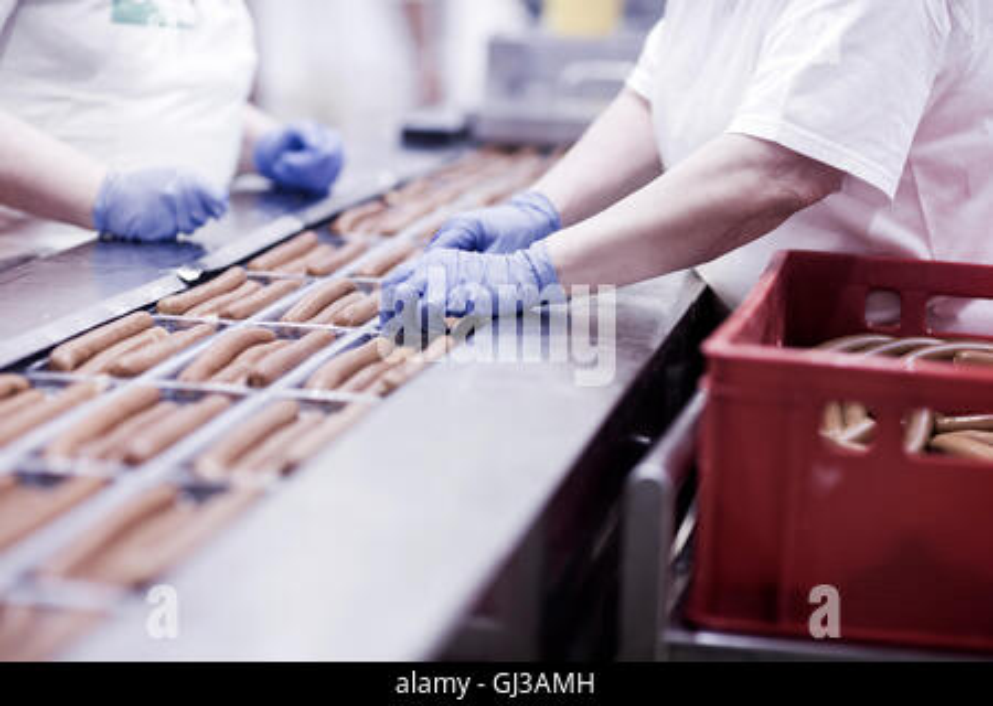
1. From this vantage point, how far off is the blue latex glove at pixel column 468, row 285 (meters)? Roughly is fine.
1.71 m.
